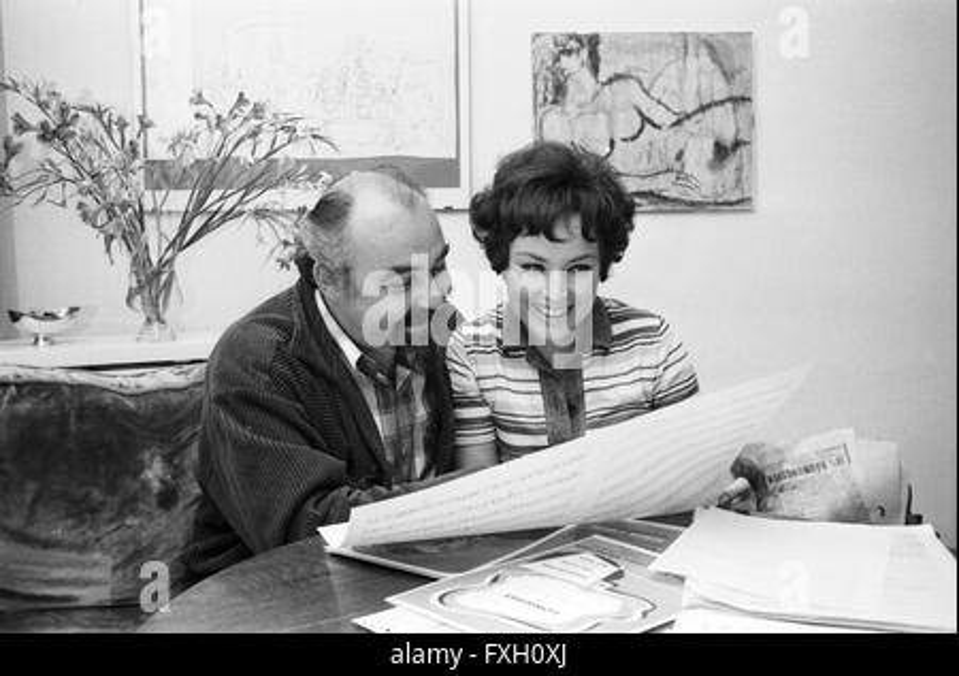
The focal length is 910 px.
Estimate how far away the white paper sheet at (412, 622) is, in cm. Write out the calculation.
Endpoints: (353, 621), (458, 631)
Physical span ≈ 6.1 cm
Span in the image = √((458 − 353)² + (631 − 621)²) = 105 px
Depth = focal length × physical span ÷ span in the image = 910 × 6.1 ÷ 105 = 52.9 cm
